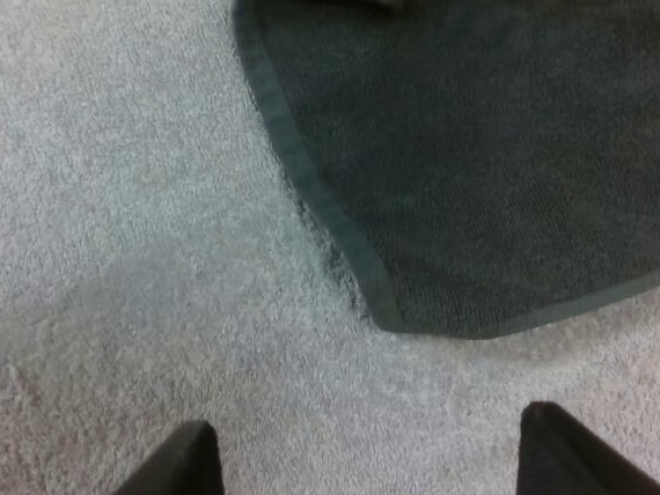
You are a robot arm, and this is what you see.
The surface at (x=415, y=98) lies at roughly 30.8 cm from the camera.
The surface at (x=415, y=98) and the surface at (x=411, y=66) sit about 1.5 cm from each other.
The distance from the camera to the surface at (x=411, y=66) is 31.0 cm.
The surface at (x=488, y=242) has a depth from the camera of 30.0 cm.
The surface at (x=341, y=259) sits 29.7 cm from the camera.
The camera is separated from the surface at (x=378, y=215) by 30.0 cm.
